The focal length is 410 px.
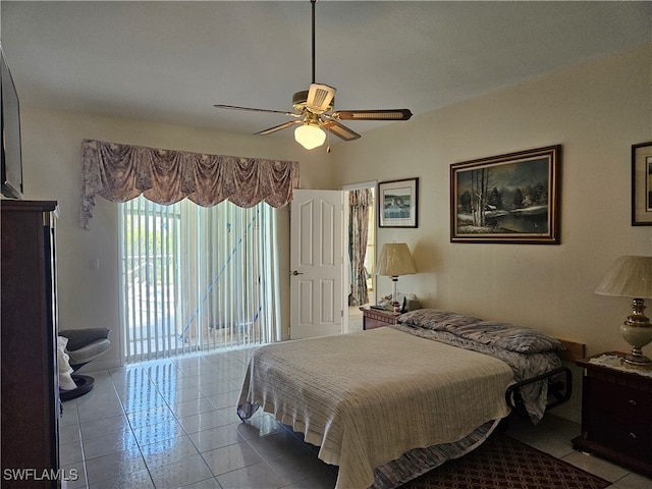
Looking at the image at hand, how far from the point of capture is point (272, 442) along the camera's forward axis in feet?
9.45

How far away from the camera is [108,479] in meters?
2.44

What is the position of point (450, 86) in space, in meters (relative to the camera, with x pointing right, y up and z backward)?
(1.07, 1.35, -3.52)

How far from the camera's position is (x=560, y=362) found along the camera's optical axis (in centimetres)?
312

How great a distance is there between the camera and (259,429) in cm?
309

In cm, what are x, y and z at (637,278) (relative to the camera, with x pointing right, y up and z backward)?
(188, -21, -249)

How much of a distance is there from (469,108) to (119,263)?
3947 millimetres

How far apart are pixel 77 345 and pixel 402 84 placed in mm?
3762

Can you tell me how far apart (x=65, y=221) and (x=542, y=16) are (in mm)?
4464

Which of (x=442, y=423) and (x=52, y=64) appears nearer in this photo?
(x=442, y=423)

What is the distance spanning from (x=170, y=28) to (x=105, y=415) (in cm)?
293

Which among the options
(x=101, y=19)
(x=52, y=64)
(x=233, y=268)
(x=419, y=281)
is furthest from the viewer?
(x=233, y=268)

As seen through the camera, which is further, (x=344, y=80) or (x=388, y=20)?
(x=344, y=80)

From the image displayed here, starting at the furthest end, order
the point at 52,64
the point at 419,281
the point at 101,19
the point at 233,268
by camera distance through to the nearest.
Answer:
the point at 233,268, the point at 419,281, the point at 52,64, the point at 101,19

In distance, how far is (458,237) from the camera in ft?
13.2

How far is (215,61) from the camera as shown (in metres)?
2.97

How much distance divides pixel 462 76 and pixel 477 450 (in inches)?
110

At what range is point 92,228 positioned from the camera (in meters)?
4.37

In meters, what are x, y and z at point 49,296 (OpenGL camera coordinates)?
(-1.02, -0.19, -1.53)

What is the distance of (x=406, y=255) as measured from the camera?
14.3 feet

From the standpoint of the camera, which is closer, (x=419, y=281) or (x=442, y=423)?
(x=442, y=423)

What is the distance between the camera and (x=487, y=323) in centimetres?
344

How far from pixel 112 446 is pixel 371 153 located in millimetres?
3981
